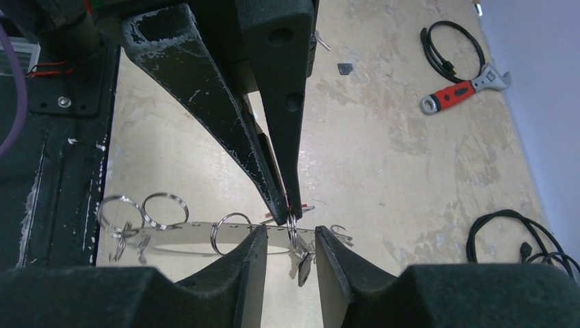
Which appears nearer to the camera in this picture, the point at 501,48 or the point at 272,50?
the point at 272,50

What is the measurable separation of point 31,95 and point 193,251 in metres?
0.267

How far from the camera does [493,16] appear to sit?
26.17 inches

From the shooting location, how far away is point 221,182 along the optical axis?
1.282 ft

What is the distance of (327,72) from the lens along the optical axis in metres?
0.499

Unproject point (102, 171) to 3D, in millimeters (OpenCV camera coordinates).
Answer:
(-232, 5, 353)

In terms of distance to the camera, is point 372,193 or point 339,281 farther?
point 372,193

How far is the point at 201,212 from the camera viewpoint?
372mm

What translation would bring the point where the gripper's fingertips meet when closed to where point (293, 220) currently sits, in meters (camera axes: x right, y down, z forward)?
(0.001, 0.003, 0.019)

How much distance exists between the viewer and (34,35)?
1.107 feet

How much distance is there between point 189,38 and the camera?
0.266ft

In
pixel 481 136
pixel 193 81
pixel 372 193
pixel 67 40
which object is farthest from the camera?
pixel 481 136

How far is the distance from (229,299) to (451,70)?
2.116 feet

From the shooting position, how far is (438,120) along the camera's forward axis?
0.535 m

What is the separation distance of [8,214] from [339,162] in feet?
1.309

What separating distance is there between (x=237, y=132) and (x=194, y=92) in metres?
0.026

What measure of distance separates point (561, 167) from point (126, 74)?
0.741 meters

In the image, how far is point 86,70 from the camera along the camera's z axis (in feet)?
1.232

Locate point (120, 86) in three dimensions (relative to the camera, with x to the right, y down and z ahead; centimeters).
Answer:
(-23.4, -10.9, 39.3)

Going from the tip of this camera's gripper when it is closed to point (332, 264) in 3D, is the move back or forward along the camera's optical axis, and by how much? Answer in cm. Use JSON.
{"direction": "back", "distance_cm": 6.0}

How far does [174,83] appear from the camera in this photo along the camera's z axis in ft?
0.311

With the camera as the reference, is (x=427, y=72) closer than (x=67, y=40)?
No

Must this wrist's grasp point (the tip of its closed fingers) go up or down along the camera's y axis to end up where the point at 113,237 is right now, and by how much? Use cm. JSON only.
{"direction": "down", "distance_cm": 5.3}

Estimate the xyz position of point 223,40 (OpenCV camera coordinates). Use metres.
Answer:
(-0.026, -0.046, 0.107)

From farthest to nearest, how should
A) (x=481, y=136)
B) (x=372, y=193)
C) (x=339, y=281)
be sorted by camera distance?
(x=481, y=136) > (x=372, y=193) > (x=339, y=281)

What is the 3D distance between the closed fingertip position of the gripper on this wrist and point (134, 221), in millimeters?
277

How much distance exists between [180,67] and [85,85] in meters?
0.370
